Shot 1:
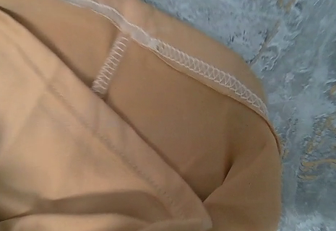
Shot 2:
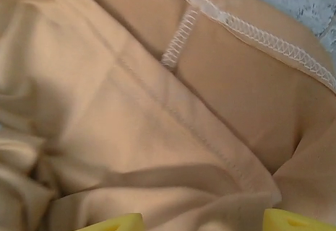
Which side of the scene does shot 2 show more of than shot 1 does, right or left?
Left.
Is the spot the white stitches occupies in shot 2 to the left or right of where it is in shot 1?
Right.
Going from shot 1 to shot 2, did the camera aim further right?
No.
